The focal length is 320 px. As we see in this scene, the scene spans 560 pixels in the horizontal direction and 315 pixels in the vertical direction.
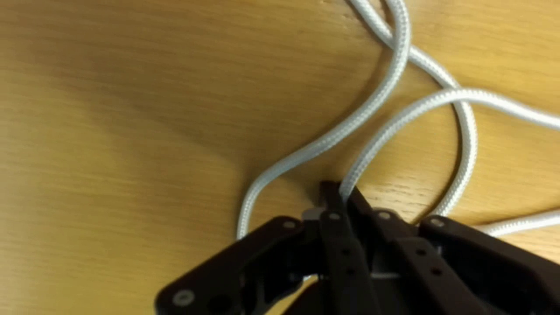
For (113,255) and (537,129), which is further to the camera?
(113,255)

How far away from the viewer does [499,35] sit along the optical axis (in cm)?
14.2

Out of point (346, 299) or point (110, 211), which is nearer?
point (346, 299)

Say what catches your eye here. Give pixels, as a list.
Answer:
- rope (469,140)

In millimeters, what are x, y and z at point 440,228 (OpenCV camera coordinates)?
(58, 26, 118)

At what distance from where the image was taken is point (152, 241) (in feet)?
0.629

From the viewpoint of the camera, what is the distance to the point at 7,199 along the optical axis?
18.7cm

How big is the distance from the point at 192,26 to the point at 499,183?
172 millimetres

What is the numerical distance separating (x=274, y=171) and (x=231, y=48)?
64 millimetres

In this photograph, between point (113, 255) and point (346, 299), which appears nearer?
point (346, 299)

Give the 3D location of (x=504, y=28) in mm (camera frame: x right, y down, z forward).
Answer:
(98, -58, 141)

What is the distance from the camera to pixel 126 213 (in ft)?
0.609

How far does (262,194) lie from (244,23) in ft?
0.286

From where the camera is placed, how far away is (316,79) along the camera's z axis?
0.153 metres

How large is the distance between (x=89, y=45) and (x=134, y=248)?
0.380 feet

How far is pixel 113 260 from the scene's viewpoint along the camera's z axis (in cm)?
19.8

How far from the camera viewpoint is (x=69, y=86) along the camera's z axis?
6.32 inches

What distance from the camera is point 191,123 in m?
0.164
